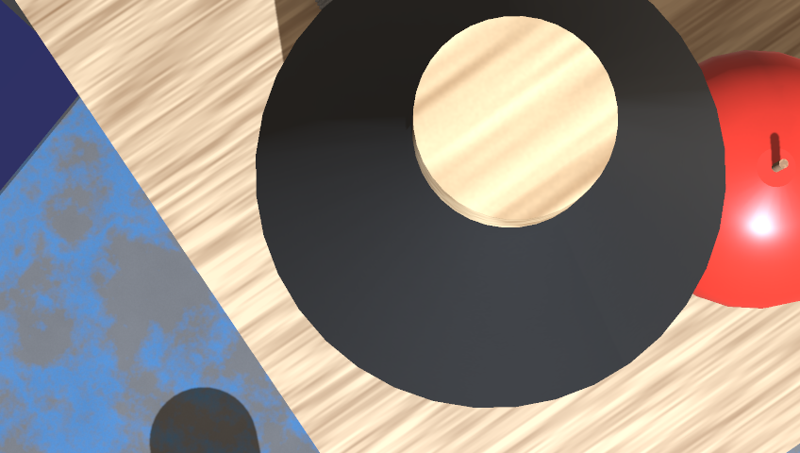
Q1. distance from camera to the bottle at [490, 190]? Roughly is fine.
A1. 0.28 m

Q2. Say which is nearer to the lens: pixel [16, 352] or pixel [613, 35].
A2. pixel [613, 35]

Q3. What's the depth to pixel [87, 344]? Roughly is fine.
A3. 1.02 m

Q4. Depth of pixel [764, 149] from the viewer? Roughly is fine.
A4. 0.53 m

Q5. Determine whether pixel [764, 263] or pixel [401, 117] is closer to the camera.
A5. pixel [401, 117]

